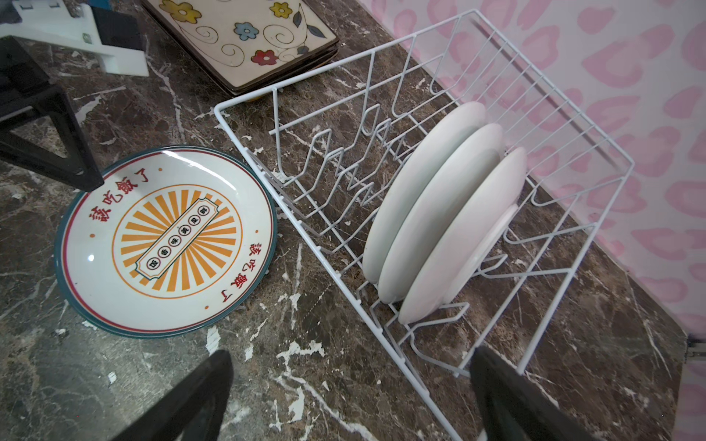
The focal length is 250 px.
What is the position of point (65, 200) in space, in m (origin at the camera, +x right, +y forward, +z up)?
(-0.298, 0.256, 0.021)

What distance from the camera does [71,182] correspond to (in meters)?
0.20

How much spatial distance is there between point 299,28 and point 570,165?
0.53 metres

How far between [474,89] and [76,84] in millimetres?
625

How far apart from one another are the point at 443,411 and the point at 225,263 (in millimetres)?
293

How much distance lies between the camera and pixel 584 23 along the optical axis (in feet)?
1.16

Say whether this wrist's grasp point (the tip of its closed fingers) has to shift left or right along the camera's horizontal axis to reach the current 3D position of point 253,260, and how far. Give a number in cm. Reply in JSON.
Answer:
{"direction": "left", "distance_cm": 10.6}

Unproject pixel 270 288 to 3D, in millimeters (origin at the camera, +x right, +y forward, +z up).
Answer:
(-91, 282, -72)

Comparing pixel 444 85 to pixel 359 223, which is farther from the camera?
pixel 444 85

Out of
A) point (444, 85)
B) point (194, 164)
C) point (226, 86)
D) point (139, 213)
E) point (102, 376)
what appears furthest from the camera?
point (444, 85)

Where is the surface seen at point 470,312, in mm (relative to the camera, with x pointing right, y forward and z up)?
(163, 338, -117)

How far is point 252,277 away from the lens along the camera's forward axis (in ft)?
0.86

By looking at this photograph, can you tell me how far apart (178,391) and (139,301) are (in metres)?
0.23

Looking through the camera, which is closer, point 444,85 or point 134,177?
point 134,177

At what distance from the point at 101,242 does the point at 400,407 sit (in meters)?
0.35

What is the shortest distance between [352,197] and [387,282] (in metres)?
0.17

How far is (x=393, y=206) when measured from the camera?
18.4cm

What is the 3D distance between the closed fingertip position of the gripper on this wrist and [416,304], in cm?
12.5

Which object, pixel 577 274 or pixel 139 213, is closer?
pixel 139 213

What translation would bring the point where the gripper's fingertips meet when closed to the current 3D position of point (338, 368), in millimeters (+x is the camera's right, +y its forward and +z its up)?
(-13, 178, -102)

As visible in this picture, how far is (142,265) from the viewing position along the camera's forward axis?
252 millimetres

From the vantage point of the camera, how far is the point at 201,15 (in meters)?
0.36

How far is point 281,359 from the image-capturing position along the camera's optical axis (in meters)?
0.26

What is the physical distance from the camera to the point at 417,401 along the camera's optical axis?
0.28 metres

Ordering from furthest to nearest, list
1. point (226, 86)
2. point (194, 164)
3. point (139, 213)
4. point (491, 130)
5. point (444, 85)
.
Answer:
point (444, 85) → point (226, 86) → point (194, 164) → point (139, 213) → point (491, 130)

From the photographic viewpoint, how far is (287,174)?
13.40 inches

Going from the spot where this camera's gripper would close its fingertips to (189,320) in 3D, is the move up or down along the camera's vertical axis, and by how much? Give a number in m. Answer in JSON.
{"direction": "down", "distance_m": 0.038}
